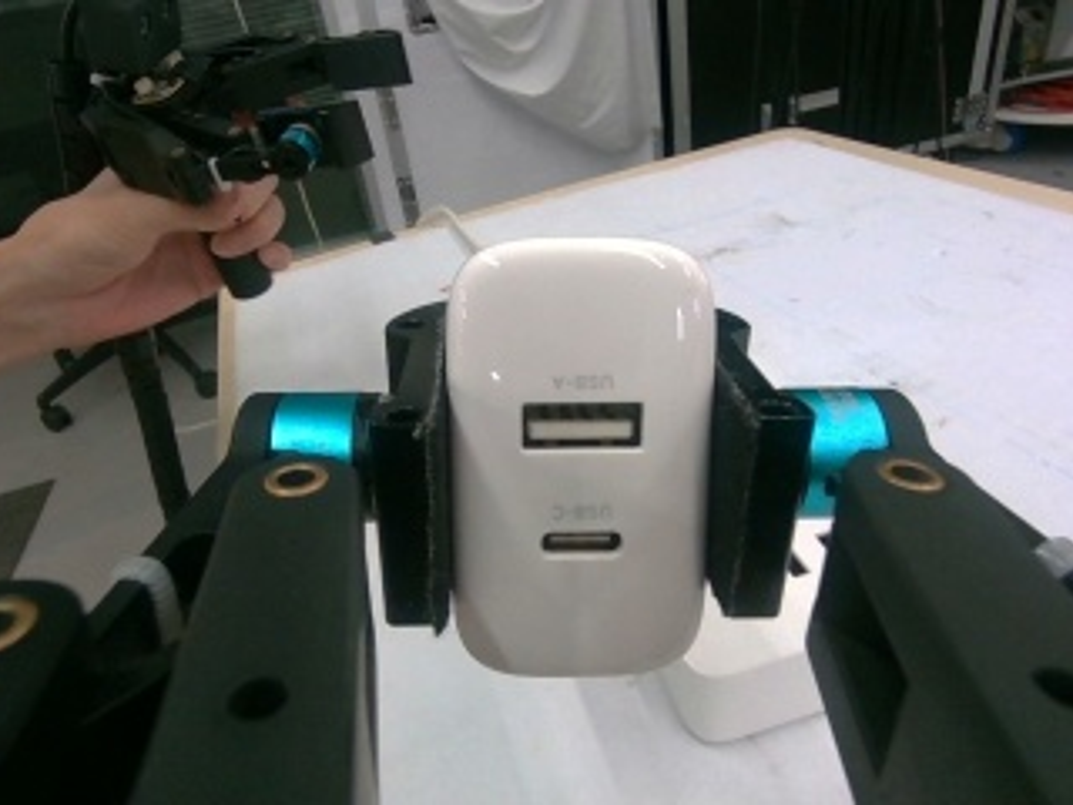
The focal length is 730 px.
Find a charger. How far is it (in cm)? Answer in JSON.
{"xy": [581, 444], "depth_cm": 9.1}
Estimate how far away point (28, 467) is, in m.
1.72
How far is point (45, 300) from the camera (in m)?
0.33
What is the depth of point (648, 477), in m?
0.09
